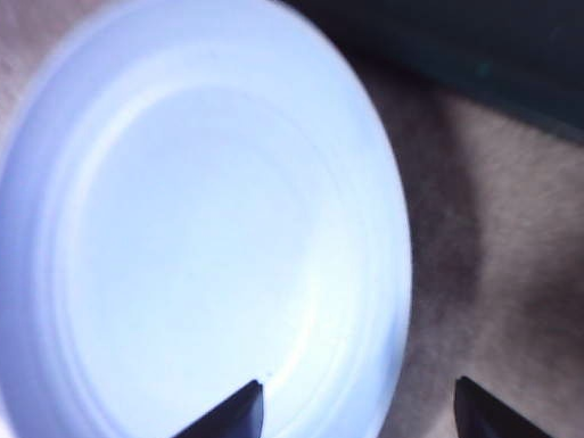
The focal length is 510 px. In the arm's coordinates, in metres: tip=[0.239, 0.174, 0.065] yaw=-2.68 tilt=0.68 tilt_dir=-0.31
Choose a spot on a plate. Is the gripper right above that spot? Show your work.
Plate: at (199, 226)
Where the gripper would land: (395, 385)
Gap right in the image: about -0.086 m
Gap up in the image: about 0.052 m
Image right, in the arm's axes = (cos(yaw), sin(yaw)) = (cos(-2.68), sin(-2.68)) = (-0.895, -0.445)
Image up, in the arm's axes = (-sin(yaw), cos(yaw)) = (0.445, -0.895)
Move = gap right * image right + gap up * image up = -0.086 * (-0.895, -0.445) + 0.052 * (0.445, -0.895) = (0.100, -0.008) m
Goal = tip + move = (0.239, 0.174) + (0.100, -0.008) = (0.339, 0.166) m
Distance to move = sqrt(0.100^2 + (-0.008)^2) = 0.100 m
Lined up (within 0.02 m)? 0.100 >= 0.02, so no
